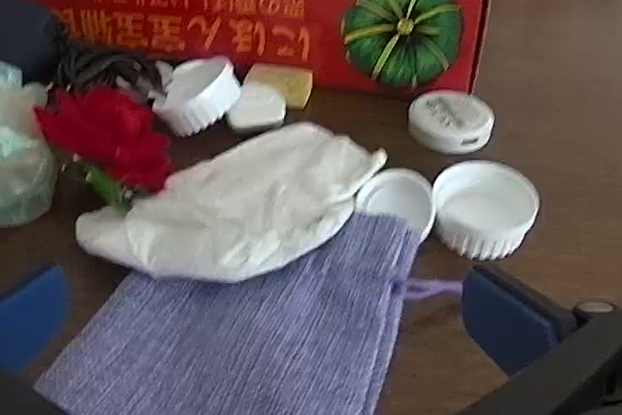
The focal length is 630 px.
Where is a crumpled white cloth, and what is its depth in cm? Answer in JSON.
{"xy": [238, 211], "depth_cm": 22.2}
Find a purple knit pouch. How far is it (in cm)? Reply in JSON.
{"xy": [254, 345], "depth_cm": 18.9}
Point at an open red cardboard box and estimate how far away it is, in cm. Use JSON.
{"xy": [213, 25], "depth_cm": 32.5}
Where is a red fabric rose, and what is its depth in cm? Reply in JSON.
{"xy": [113, 135], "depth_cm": 21.4}
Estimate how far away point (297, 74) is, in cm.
32.1
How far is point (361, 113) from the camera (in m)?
0.307
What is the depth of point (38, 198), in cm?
23.7
